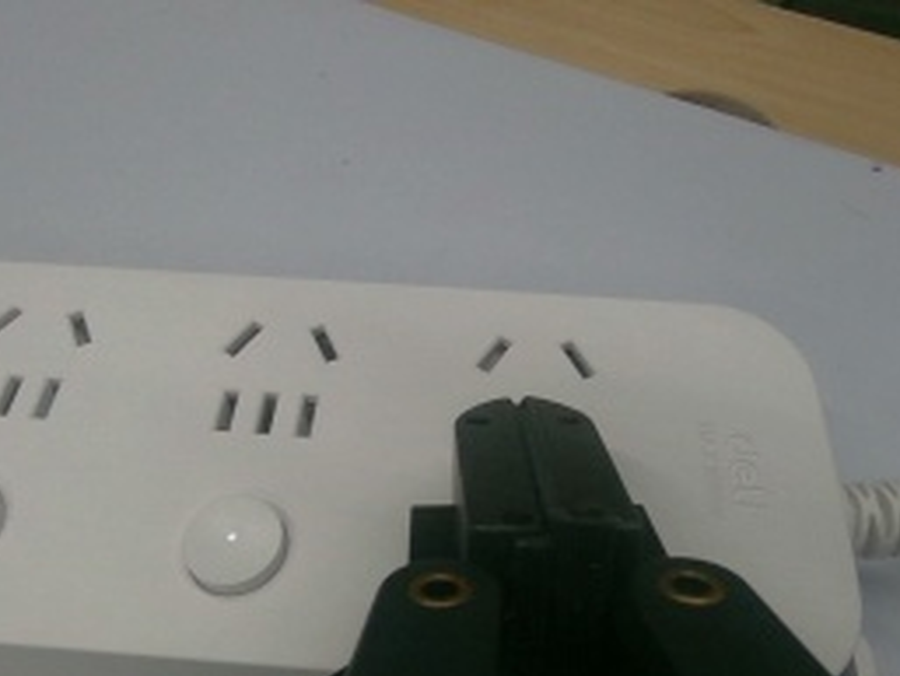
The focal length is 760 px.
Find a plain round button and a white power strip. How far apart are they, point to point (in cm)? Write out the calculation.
Plain round button: at (236, 541), depth ≈ 10.6 cm
White power strip: at (61, 478), depth ≈ 11.2 cm
Difference in the image plane ≈ 2.9 cm
Depth difference = 11.2 - 10.6 = 0.6 cm
Total distance = sqrt(difference in the image plane^2 + depth difference^2) = sqrt(2.9^2 + 0.6^2) = 3.0 cm
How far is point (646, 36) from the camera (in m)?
0.255
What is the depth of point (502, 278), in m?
0.175
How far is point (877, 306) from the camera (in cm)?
17.1
